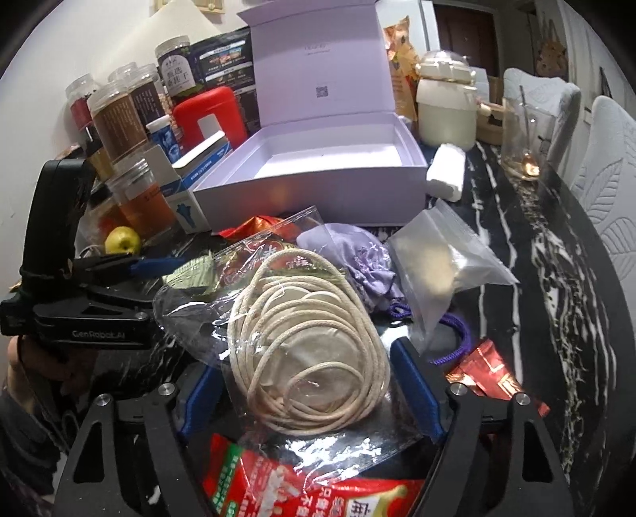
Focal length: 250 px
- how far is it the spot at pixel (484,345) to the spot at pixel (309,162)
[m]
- about 0.323 metres
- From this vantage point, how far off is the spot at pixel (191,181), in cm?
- about 23.0 centimetres
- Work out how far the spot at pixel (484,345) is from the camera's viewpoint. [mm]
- about 112 millimetres
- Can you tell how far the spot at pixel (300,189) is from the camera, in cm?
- about 20.1 centimetres
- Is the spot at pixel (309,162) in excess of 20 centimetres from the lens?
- yes
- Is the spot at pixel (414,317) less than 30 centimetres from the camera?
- yes
